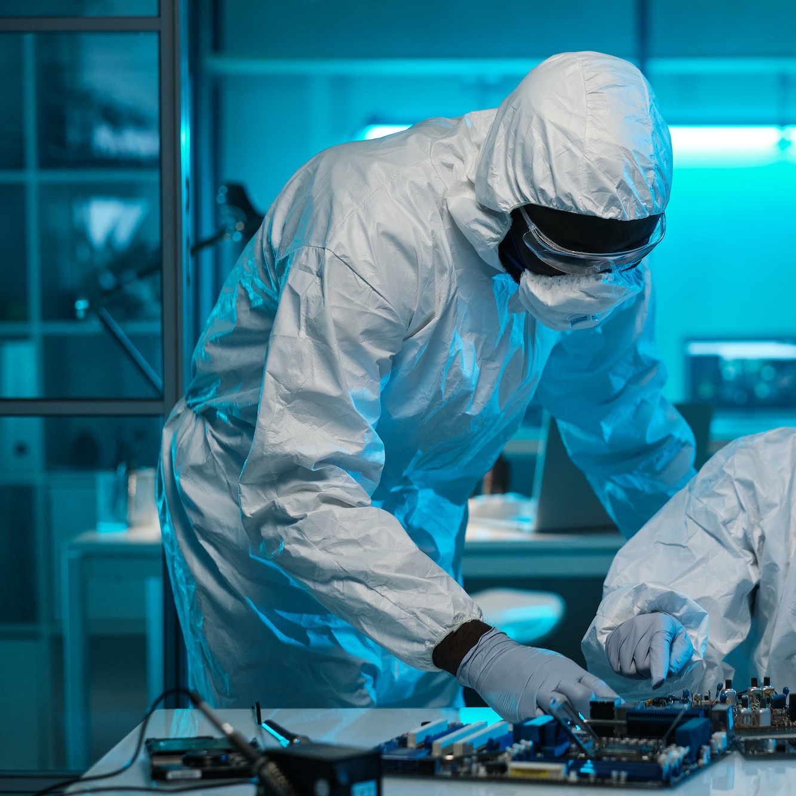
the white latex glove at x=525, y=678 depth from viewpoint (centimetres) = 132
